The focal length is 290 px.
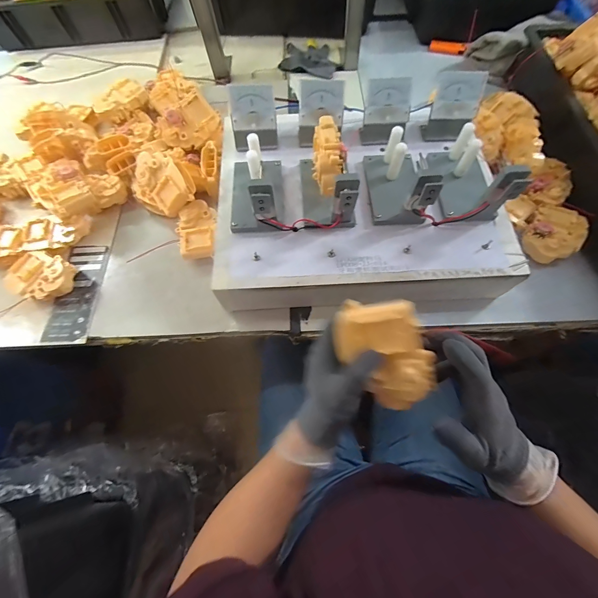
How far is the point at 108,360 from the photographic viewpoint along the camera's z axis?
3.590 ft

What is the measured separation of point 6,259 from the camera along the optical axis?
475 mm

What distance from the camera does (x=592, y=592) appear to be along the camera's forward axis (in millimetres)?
210

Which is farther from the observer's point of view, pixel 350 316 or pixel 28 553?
pixel 28 553

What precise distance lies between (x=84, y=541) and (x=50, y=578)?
0.125ft

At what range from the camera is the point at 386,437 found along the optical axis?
517mm

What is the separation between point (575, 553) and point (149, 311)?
0.54m

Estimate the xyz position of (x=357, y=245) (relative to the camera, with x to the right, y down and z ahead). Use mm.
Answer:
(77, -71, 387)

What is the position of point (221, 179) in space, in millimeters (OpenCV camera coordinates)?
(-114, -176, 434)

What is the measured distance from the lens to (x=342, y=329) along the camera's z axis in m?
0.26

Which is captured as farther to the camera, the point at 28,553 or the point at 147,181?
the point at 147,181

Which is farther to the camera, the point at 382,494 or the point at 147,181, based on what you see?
the point at 147,181

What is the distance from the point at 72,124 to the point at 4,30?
48.7cm

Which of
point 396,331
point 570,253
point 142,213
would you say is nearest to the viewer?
point 396,331

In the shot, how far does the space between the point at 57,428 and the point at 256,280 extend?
0.93 m

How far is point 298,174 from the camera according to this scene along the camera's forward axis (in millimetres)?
436

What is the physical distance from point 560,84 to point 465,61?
0.23 metres

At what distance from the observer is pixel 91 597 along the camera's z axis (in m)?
0.34

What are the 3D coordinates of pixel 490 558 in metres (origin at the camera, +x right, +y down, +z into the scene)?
(0.153, 0.207, 0.235)

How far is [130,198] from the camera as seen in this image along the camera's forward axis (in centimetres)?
51.6

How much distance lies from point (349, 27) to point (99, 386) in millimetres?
1262

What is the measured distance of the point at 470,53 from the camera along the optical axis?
2.068ft

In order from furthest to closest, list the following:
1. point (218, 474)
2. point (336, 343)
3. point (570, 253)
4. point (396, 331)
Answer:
point (218, 474), point (570, 253), point (336, 343), point (396, 331)
